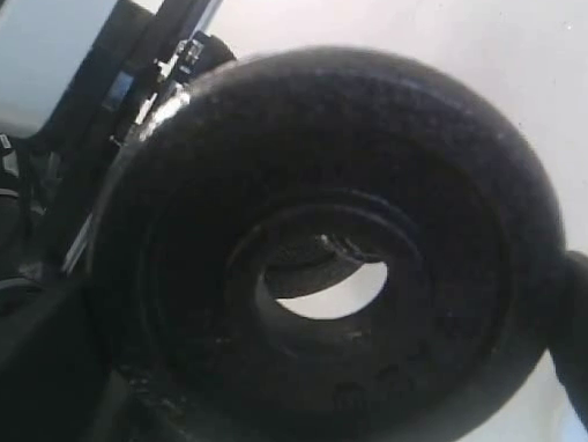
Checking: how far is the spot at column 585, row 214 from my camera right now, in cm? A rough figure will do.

25 centimetres

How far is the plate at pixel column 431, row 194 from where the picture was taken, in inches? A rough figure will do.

4 inches

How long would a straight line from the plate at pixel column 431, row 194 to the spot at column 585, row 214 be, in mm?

194 millimetres

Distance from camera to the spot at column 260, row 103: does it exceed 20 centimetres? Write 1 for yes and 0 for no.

0

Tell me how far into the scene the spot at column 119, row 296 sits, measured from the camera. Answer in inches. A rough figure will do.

4 inches

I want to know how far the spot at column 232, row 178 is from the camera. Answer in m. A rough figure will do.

0.09 metres

